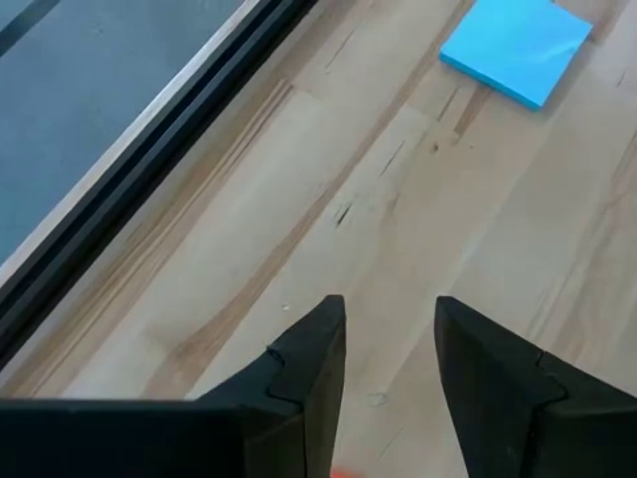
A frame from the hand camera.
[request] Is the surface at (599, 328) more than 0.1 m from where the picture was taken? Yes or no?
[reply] yes
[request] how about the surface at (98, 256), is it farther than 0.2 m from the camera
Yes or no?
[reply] yes
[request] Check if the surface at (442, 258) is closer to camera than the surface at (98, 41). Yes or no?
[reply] yes
